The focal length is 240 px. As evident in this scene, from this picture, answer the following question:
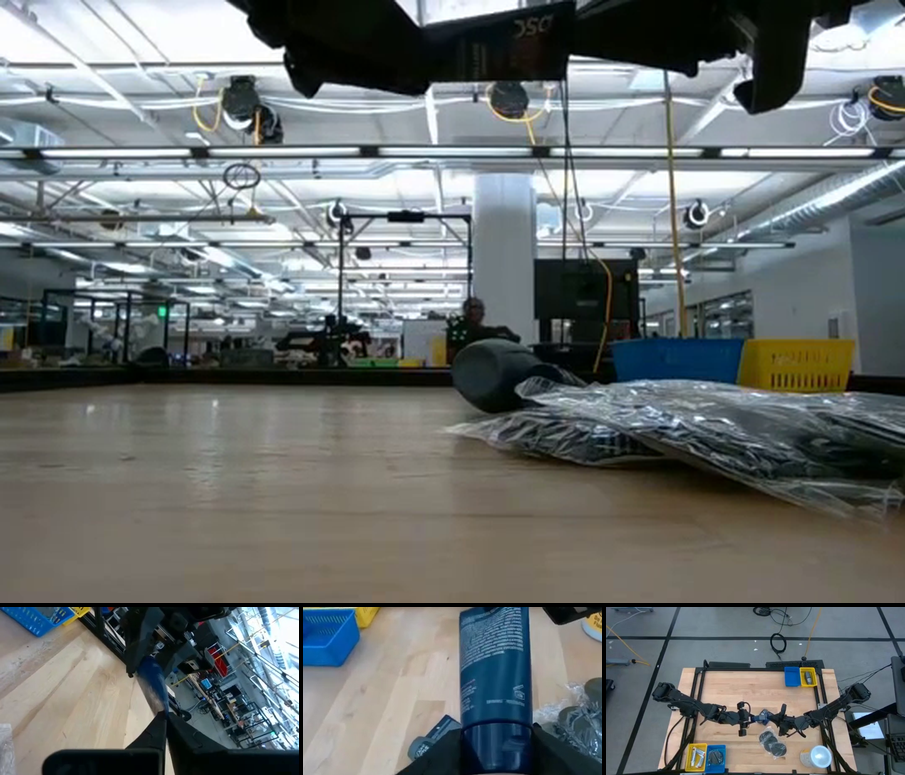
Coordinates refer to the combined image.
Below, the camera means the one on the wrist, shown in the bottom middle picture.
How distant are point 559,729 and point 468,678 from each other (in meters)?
0.23

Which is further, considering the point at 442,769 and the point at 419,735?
the point at 419,735

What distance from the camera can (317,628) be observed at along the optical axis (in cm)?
52.5

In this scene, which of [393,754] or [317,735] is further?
[317,735]

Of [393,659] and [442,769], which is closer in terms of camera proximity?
[442,769]

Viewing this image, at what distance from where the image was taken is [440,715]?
34.8 cm

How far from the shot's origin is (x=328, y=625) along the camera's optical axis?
51.1 cm

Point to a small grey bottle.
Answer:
(430, 741)

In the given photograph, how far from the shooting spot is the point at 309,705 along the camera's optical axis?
15.98 inches

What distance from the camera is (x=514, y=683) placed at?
0.10 metres

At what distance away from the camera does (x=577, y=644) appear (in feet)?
1.28

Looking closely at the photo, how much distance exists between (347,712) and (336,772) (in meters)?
0.10

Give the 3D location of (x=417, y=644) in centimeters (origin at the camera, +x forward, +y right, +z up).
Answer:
(46.2, -6.6, 9.0)

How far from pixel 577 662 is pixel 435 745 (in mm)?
358

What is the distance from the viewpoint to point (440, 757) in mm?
75

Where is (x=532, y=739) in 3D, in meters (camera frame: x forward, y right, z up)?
(0.093, 0.033, -0.020)

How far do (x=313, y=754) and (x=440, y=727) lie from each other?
0.599 feet

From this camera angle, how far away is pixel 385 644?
1.562 feet
